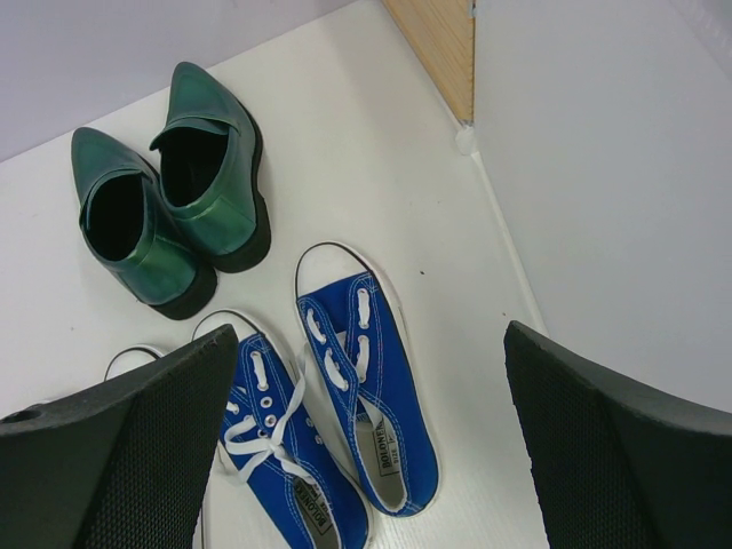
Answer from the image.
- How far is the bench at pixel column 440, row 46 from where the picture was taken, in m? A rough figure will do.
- 0.45 meters
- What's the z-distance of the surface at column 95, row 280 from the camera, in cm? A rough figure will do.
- 52 centimeters
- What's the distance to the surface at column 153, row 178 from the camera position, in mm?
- 503 millimeters
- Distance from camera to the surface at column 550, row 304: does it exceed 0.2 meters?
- yes
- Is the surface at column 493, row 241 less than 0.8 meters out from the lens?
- yes
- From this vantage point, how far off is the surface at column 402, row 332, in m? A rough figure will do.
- 0.43 meters
